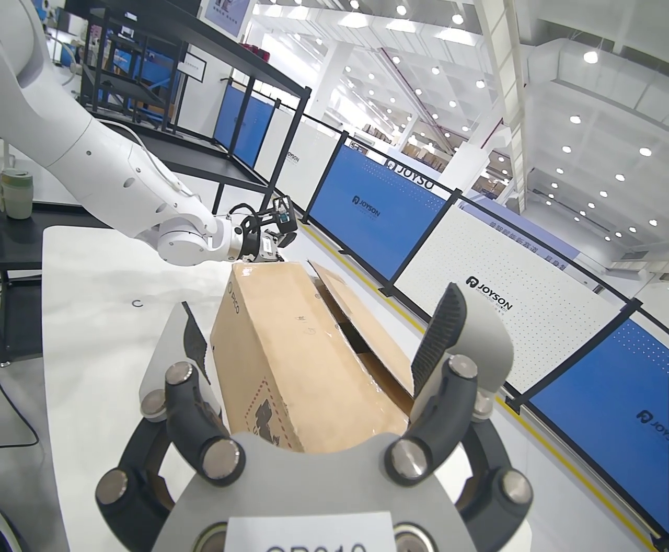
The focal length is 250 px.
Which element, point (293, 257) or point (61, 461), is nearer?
point (61, 461)

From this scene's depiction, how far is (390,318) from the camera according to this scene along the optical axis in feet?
7.321

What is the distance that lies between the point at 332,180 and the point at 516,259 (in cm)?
204.6

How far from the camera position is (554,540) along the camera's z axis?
1.171 metres

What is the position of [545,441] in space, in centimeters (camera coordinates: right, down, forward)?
(175.1, 121.4, 183.6)

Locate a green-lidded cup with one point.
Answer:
(15, 193)

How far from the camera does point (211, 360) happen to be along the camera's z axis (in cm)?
44.0

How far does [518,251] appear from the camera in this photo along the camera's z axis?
75.61 inches

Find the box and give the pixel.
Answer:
(292,356)

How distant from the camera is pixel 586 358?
1.685m

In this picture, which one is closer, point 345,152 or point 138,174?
point 138,174

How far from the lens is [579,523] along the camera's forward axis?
1334mm

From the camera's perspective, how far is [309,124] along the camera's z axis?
317.9 cm

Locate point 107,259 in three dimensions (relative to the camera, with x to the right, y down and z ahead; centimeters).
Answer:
(-43.2, -4.7, 52.0)

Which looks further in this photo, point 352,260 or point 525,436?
point 352,260

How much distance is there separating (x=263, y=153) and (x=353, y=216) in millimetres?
1853

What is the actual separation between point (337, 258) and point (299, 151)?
5.324ft

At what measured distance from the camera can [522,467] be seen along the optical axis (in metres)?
1.516

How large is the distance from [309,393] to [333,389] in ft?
0.097
